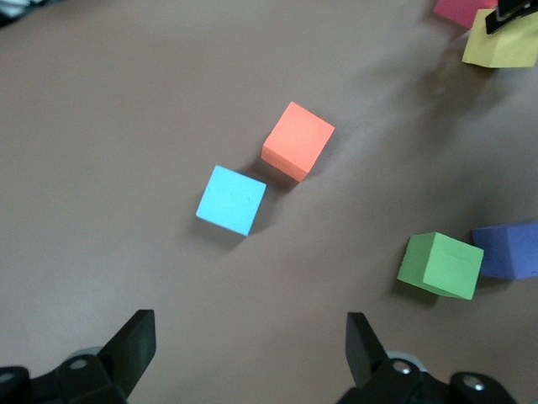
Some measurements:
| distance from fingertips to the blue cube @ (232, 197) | 20.5 cm |
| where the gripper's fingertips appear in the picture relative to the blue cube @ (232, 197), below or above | below |
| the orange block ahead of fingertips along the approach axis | 21.6 cm |
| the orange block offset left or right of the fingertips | 4.2 cm right |
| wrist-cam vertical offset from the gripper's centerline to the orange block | 12.2 cm up |
